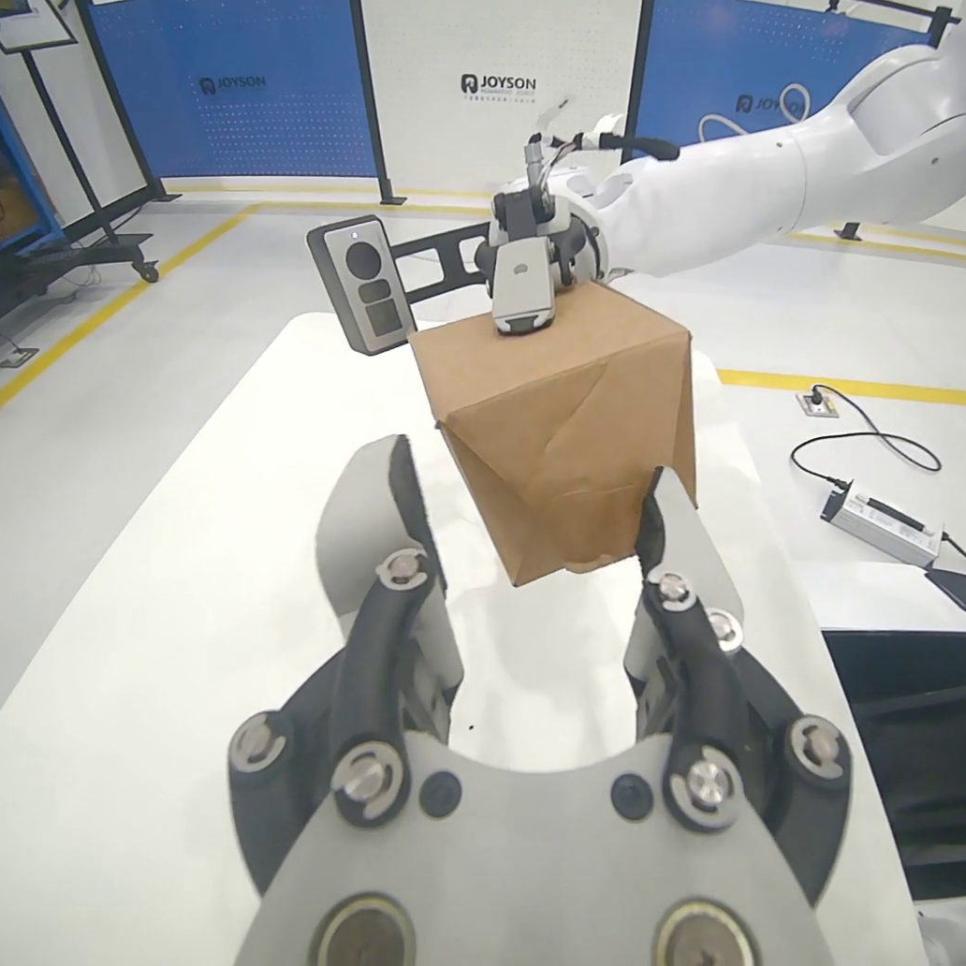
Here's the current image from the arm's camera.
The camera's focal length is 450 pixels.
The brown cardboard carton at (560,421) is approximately 2.8 in in width.
